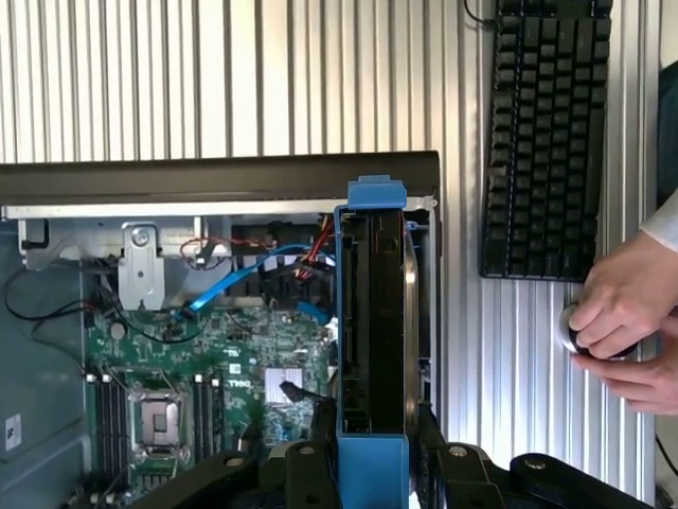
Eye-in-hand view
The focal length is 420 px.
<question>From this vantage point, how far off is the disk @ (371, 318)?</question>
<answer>12.7 cm</answer>
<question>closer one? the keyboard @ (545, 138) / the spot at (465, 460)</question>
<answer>the spot at (465, 460)</answer>
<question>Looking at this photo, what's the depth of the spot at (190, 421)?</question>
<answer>50.6 cm</answer>
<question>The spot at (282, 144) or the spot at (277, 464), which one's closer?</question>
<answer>the spot at (277, 464)</answer>
